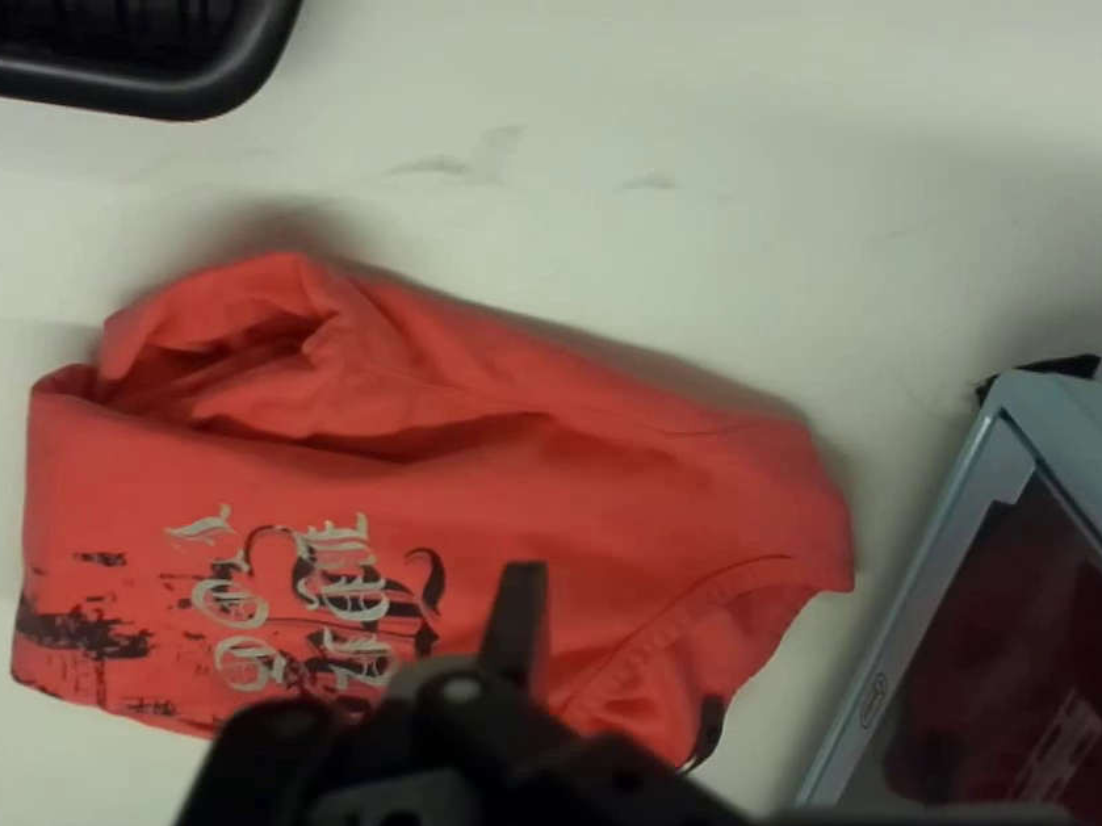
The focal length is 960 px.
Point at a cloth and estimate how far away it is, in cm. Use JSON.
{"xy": [323, 444], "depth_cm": 33.0}
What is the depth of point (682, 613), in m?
0.379
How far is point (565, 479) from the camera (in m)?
0.347
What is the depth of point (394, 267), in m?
0.331
